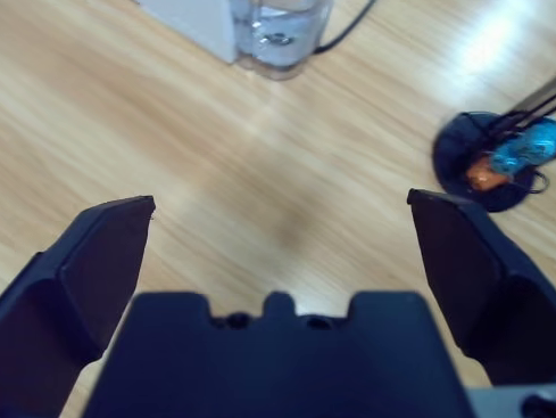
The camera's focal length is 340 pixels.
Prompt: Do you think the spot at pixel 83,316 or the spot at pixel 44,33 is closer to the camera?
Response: Pretty sure it's the spot at pixel 83,316.

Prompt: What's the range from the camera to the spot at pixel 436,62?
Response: Somewhere near 15.2 inches.

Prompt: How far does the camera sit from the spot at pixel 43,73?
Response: Roughly 14.1 inches.

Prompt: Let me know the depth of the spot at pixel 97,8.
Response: Looks like 14.9 inches.

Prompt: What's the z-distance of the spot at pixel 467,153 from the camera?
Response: Estimated at 13.7 inches.

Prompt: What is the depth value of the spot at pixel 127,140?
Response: Approximately 13.7 inches.

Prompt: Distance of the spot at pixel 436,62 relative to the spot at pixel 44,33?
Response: Around 17.1 inches.

